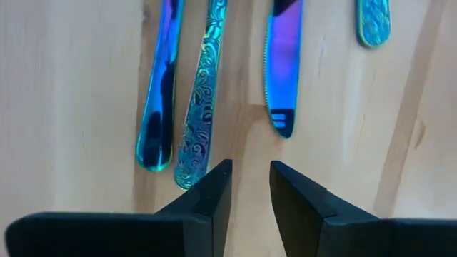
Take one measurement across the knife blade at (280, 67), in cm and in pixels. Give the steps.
Physical size ≈ 2.0 cm
Endpoints: (264, 67), (299, 69)
Size in pixels = √((299 − 264)² + (69 − 67)²) = 35 px
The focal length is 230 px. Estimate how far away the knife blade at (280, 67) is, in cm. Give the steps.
Depth = focal length × physical size / size in pixels = 230 × 2.0 / 35 = 13.1 cm
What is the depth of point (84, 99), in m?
0.123
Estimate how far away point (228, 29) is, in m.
0.128
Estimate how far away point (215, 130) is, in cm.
13.4
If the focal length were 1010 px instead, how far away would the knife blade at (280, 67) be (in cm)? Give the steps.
Depth = focal length × physical size / size in pixels = 1010 × 2.0 / 35 = 57.7 cm
